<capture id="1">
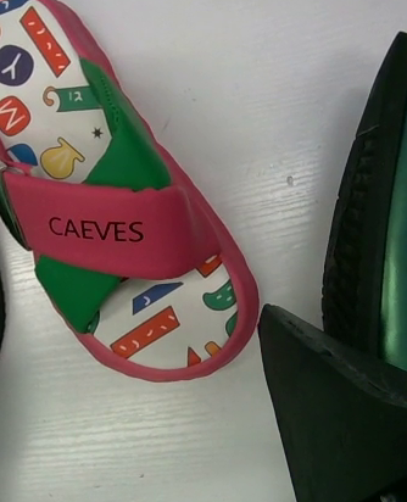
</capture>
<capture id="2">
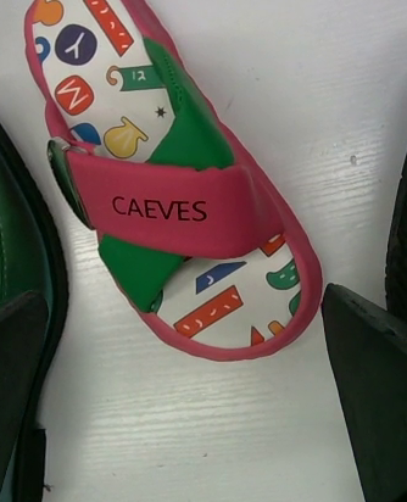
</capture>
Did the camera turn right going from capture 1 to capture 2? no
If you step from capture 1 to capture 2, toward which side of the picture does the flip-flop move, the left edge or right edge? right edge
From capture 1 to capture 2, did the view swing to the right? no
